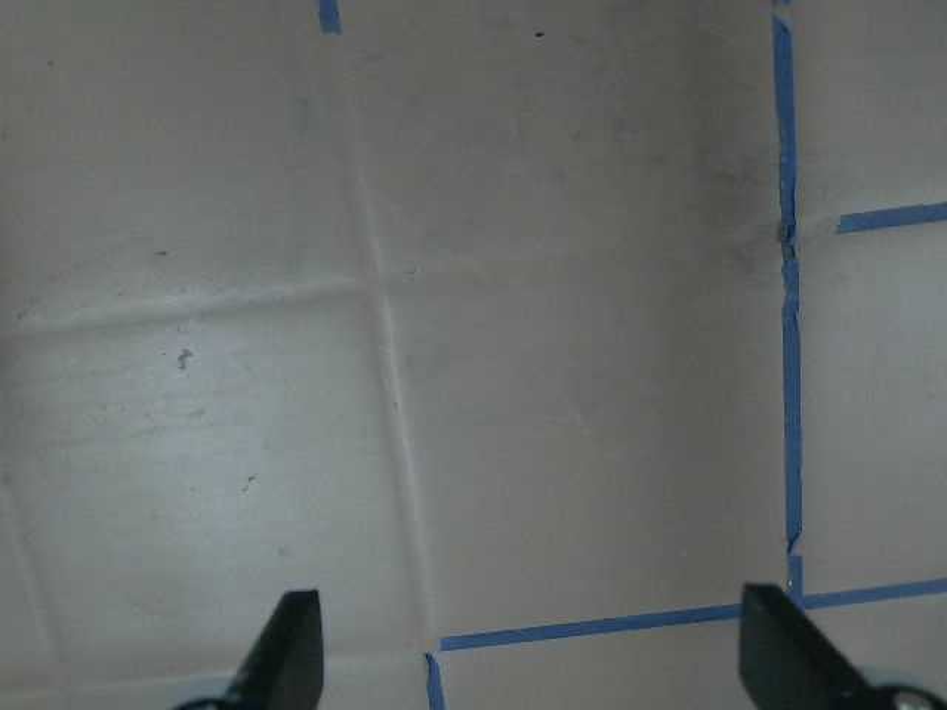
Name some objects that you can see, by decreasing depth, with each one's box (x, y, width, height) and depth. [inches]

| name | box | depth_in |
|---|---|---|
| blue tape strip | [802, 578, 145, 31] | 17.4 |
| blue tape strip | [787, 555, 16, 51] | 17.3 |
| blue tape strip | [838, 203, 109, 31] | 15.3 |
| blue tape strip | [772, 16, 31, 540] | 14.4 |

